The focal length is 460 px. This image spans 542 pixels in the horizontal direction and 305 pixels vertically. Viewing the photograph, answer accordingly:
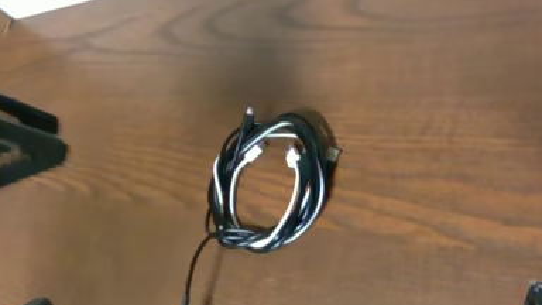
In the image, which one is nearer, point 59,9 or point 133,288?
point 133,288

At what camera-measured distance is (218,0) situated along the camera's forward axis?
24.40 inches

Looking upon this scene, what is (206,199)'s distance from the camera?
1.558 ft

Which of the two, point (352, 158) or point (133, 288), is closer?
point (352, 158)

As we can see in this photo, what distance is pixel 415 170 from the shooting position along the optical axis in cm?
37.2

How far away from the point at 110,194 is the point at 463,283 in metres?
0.414

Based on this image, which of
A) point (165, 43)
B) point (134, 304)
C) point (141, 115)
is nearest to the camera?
point (134, 304)

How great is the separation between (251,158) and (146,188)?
148 millimetres

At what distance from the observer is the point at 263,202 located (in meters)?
0.437

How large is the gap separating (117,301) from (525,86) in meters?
0.434

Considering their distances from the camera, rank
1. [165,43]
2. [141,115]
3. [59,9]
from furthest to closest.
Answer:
[59,9], [165,43], [141,115]

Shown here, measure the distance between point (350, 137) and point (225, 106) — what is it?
167 mm

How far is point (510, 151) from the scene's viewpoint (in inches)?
13.36

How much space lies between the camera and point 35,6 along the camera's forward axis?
0.899 metres

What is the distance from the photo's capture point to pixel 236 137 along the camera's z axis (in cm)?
46.5

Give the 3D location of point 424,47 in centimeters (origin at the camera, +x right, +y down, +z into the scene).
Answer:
(14.0, -9.6, 42.0)

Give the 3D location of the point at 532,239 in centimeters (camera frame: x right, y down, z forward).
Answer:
(17.9, 5.9, 30.6)

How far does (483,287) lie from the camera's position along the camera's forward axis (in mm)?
308

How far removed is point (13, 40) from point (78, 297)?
0.641 m

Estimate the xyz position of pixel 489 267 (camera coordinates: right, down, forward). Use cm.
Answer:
(15.2, 8.0, 31.2)

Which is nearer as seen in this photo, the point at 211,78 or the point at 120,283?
the point at 120,283

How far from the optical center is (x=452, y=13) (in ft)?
1.379

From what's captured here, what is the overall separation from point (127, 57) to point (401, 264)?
506 mm
